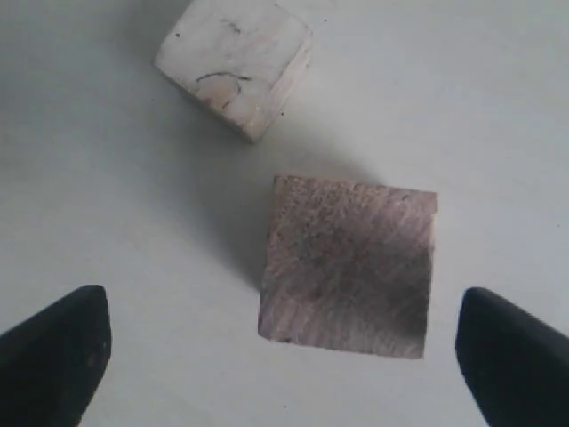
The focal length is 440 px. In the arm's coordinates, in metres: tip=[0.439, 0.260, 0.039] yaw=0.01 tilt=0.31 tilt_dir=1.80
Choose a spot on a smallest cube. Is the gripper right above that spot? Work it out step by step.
Smallest cube: at (236, 62)
Where the gripper would land: (289, 310)
Error right in the picture ≈ -0.020 m
Error up in the picture ≈ 0.076 m
Picture right, in the arm's axes = (cos(yaw), sin(yaw)) = (cos(0.01), sin(0.01)) = (1.000, 0.010)
Picture up, in the arm's axes = (-sin(yaw), cos(yaw)) = (-0.010, 1.000)
Move = error right × picture right + error up × picture up = -0.020 × (1.000, 0.010) + 0.076 × (-0.010, 1.000) = (-0.021, 0.076) m
New position = tip + move = (0.439, 0.260) + (-0.021, 0.076) = (0.418, 0.336) m
Length of the move = √((-0.021)² + 0.076²) = 0.079 m
Lined up (within 0.02 m)? 0.079 ≥ 0.02, so no
